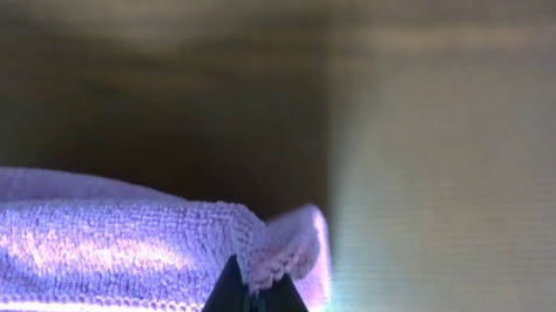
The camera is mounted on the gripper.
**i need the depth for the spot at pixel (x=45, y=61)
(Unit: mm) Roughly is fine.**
259 millimeters.

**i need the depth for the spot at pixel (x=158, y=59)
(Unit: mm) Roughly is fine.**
251 millimeters.

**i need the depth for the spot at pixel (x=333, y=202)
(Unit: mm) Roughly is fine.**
255 millimeters.

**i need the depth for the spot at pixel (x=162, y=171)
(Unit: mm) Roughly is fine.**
263 millimeters.

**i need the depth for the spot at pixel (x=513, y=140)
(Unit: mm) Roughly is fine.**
239 millimeters.

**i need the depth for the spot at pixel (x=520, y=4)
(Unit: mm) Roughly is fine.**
227 millimeters.

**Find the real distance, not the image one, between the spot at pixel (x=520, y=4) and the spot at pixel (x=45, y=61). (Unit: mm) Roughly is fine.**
310 millimeters.

